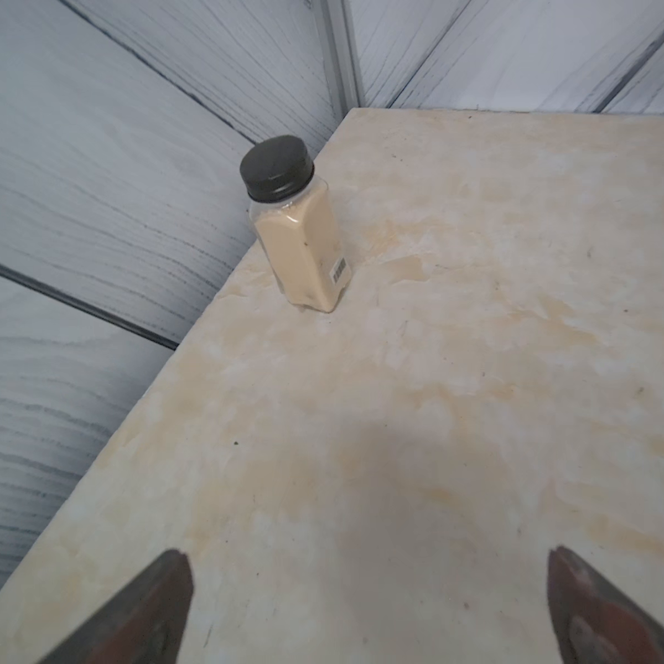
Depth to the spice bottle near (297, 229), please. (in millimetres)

223mm.

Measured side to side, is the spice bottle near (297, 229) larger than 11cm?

No.

